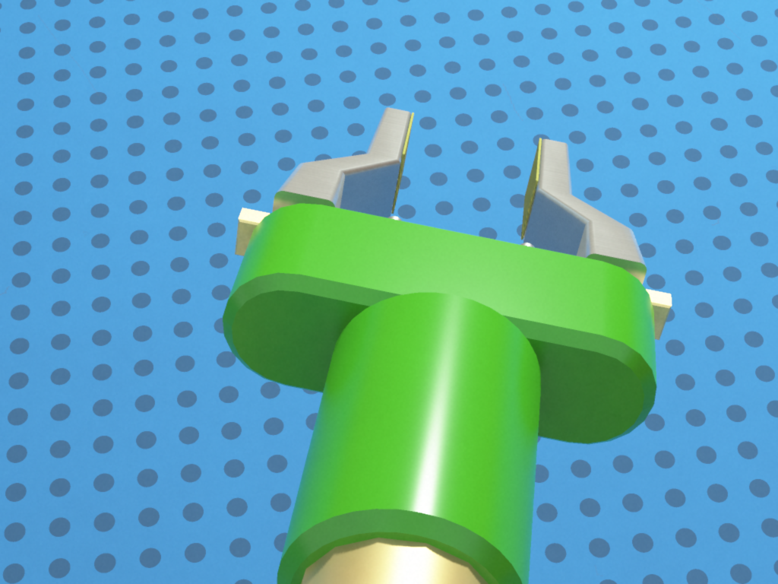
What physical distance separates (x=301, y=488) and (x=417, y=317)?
0.156ft

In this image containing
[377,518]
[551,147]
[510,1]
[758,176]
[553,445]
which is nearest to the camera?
[377,518]

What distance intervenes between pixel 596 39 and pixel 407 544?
2.046ft

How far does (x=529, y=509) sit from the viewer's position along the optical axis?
0.286 metres

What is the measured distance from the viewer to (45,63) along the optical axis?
82.2cm

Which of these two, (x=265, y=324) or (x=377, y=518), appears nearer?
(x=377, y=518)

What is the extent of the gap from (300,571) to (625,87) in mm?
595

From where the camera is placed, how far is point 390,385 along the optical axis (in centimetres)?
29.0

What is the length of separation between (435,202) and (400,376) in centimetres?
47.9

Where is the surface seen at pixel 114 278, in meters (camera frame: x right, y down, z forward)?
(-0.144, -0.007, 0.734)

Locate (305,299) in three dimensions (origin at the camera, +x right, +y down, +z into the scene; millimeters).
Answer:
(-19, 2, 324)

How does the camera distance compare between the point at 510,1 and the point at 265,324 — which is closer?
the point at 265,324

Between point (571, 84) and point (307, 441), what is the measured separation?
279 mm

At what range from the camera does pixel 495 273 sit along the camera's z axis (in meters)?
0.335

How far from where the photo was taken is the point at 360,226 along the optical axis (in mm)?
342

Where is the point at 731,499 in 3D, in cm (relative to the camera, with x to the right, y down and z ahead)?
(16.3, 9.9, 66.5)

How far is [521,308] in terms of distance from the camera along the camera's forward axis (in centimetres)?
32.6

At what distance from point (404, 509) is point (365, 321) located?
6.5cm

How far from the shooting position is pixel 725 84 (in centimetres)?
81.8

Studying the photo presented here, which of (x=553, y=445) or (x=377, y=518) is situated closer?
(x=377, y=518)

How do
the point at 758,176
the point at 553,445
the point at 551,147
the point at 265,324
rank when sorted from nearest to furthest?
the point at 265,324 → the point at 551,147 → the point at 553,445 → the point at 758,176

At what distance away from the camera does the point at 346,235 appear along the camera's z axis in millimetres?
338

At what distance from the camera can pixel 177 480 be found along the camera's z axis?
668mm
